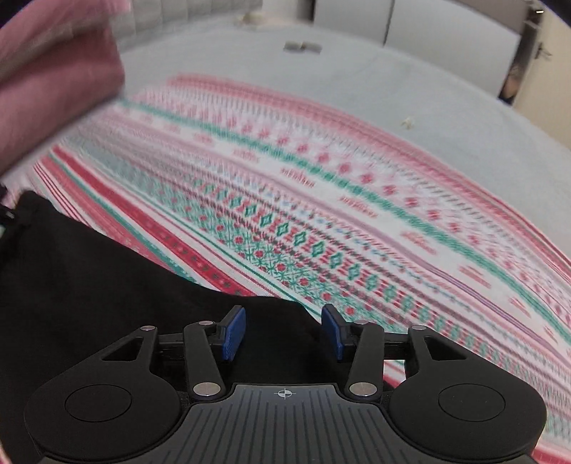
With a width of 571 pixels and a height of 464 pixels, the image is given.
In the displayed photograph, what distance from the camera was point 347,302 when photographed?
0.642 feet

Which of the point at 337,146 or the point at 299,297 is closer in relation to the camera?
the point at 299,297

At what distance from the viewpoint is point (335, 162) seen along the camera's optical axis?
0.29 metres

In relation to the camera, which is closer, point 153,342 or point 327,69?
point 153,342

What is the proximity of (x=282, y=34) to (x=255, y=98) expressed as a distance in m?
0.64

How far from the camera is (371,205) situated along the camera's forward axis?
0.26 meters

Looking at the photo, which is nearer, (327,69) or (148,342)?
(148,342)

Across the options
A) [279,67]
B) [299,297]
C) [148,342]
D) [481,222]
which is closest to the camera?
[148,342]

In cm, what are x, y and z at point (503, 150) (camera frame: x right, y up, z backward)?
(46.8, 21.2, -41.2)

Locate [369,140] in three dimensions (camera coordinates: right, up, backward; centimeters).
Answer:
(11.1, 14.7, -33.3)

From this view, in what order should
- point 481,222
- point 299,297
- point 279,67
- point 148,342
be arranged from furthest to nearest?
point 279,67, point 481,222, point 299,297, point 148,342

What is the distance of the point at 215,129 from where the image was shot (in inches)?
12.43

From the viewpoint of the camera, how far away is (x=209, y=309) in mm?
161

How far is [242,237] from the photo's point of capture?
8.78 inches

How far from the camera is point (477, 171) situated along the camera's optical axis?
1.099ft

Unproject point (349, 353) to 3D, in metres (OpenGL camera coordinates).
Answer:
(0.022, -0.038, -0.090)

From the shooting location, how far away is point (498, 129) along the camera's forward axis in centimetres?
49.2

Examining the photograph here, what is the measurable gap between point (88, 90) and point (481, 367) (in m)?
0.57

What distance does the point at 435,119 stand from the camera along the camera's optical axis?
16.62 inches

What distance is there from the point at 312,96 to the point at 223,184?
26.0 cm

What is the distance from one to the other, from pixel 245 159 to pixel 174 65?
445mm

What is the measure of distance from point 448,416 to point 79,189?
36.5cm

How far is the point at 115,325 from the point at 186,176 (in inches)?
6.81
